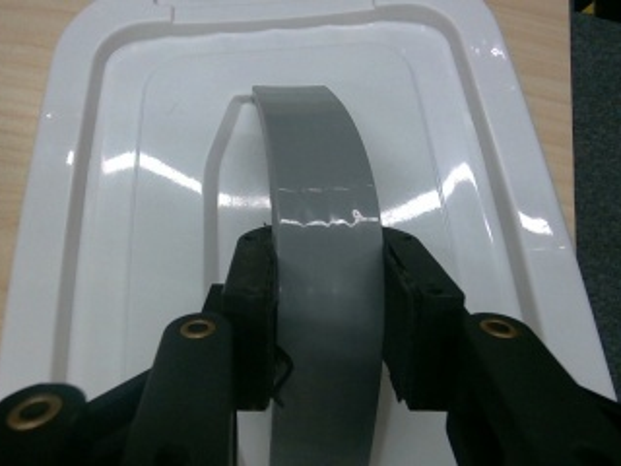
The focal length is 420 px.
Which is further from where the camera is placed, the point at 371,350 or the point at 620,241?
the point at 620,241

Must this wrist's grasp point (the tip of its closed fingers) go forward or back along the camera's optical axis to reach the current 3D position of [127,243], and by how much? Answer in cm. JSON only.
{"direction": "forward", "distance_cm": 2.0}

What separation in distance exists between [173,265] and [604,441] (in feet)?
0.365

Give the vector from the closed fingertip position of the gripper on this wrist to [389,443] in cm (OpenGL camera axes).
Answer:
(1.9, -5.4, -0.9)

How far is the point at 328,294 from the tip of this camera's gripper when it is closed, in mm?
28

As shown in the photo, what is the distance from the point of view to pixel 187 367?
0.059 m

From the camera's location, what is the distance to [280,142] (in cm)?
9.9

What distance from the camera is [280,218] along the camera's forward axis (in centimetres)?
8.8

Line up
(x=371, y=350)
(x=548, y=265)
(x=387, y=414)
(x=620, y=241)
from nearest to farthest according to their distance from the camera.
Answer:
(x=371, y=350), (x=387, y=414), (x=548, y=265), (x=620, y=241)

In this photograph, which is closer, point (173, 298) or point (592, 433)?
point (592, 433)

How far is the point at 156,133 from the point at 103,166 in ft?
0.074

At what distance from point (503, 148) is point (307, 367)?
123 millimetres

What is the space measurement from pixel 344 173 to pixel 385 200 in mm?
68

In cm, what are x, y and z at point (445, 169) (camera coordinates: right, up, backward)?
(5.2, 2.5, -16.7)

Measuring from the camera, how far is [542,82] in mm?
189

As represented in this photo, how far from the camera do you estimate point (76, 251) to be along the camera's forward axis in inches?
5.45

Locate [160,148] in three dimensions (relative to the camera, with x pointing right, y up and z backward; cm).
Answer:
(-5.5, 3.1, -15.1)

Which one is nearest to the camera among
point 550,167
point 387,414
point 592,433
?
point 592,433

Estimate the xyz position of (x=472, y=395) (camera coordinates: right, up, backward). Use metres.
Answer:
(0.026, -0.026, -0.068)

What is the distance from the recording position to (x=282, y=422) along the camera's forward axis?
0.285ft

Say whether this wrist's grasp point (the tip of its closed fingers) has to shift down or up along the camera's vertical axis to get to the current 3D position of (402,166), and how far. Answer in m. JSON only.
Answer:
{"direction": "up", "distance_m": 0.032}

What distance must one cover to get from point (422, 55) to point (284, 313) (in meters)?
0.146

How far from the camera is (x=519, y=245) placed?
153 millimetres

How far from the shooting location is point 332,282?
86 mm

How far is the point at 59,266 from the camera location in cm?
13.3

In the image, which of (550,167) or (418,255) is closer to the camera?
(418,255)
